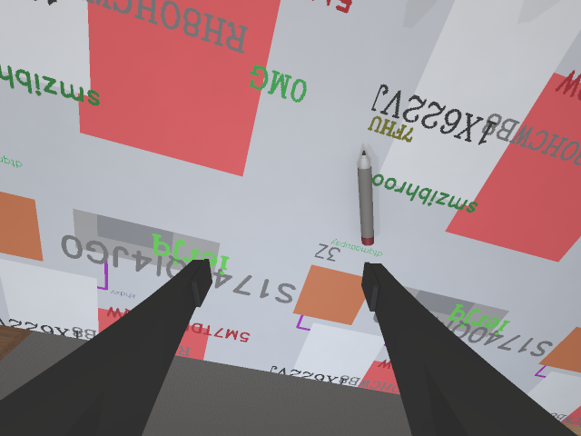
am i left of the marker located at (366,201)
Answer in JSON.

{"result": true}

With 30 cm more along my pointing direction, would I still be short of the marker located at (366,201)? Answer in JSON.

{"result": false}

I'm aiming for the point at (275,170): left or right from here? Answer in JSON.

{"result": "left"}

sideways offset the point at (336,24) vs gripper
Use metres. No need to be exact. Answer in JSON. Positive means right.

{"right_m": 0.03}

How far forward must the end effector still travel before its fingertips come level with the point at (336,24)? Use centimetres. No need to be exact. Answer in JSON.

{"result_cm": 15}

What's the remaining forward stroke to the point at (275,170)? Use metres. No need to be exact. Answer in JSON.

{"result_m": 0.15}

